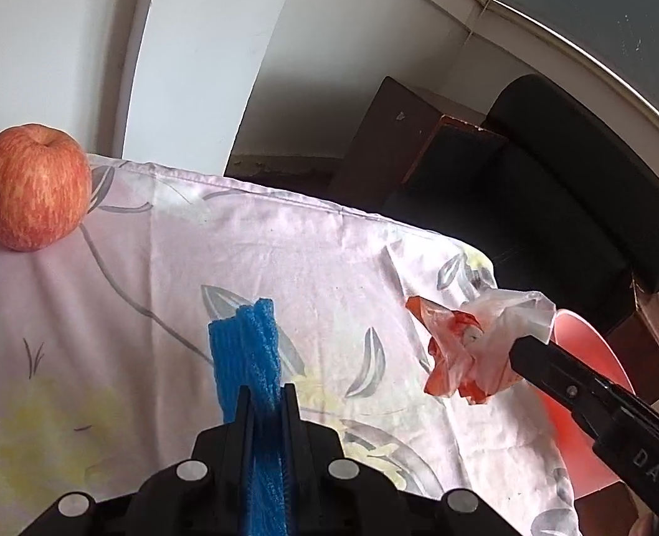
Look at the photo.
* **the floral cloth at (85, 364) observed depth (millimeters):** 166
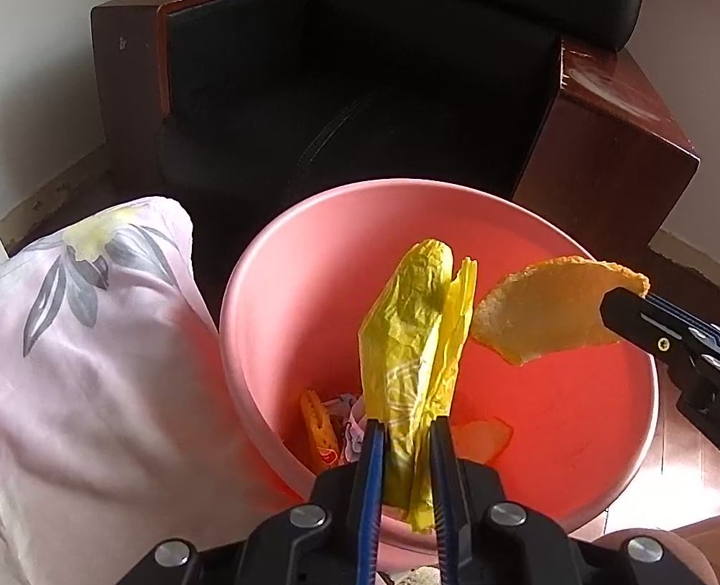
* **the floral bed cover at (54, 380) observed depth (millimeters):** 190
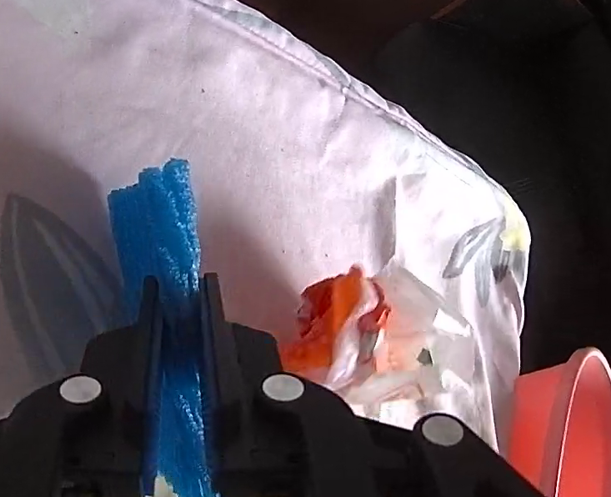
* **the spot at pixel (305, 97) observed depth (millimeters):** 215
